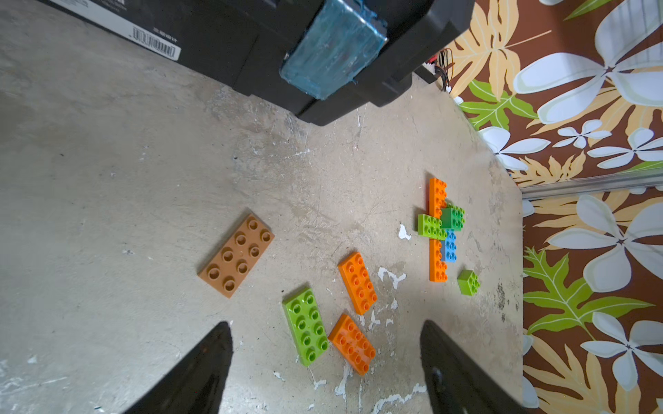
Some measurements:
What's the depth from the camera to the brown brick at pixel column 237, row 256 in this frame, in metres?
0.201
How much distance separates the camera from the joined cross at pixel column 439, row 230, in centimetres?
37.4
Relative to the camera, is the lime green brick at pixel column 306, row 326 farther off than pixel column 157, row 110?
Yes
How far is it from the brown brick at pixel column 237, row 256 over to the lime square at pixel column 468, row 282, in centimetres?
41.2
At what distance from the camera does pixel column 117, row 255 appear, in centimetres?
16.3
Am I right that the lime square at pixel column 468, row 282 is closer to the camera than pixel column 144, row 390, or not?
No
